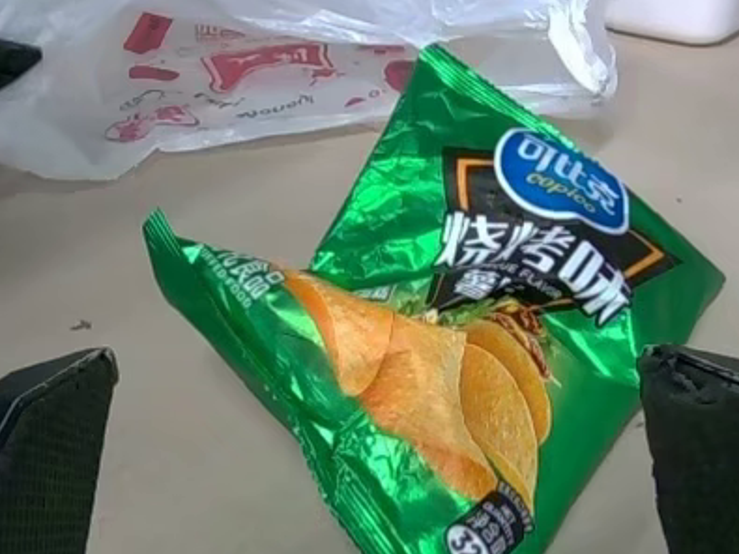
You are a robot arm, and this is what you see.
> Estimate how far from the lens the spot at x=27, y=395 is.
7.4 cm
> Compared with the green snack packet at x=466, y=369, is the spot at x=92, y=382 closer to the camera? True or false?
true
> camera to the spot at x=58, y=463 distance pls
7.7 cm
> I'd like the distance from the camera to the spot at x=399, y=118.
27.9 cm
